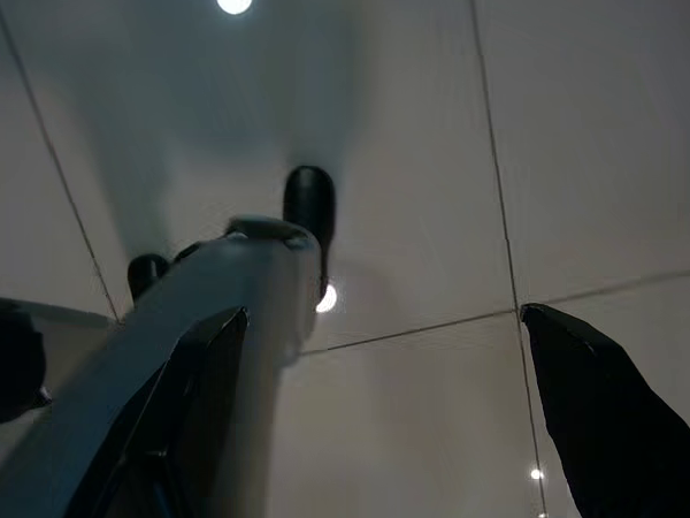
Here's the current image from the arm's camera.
viewer distance to pixel (175, 478): 7.0 cm
viewer distance to pixel (132, 427): 7.2 cm
viewer distance to pixel (384, 94): 55.4 cm
viewer distance to pixel (398, 275): 62.3 cm
viewer distance to pixel (147, 264): 61.0 cm
